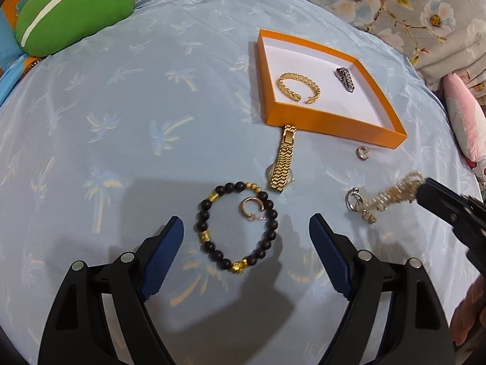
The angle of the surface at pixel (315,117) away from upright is 2 degrees.
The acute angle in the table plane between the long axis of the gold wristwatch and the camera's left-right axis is 71 degrees.
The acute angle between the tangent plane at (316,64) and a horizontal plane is 2 degrees.
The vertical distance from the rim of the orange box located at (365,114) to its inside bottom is 3.0 centimeters.
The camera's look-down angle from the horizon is 63 degrees.
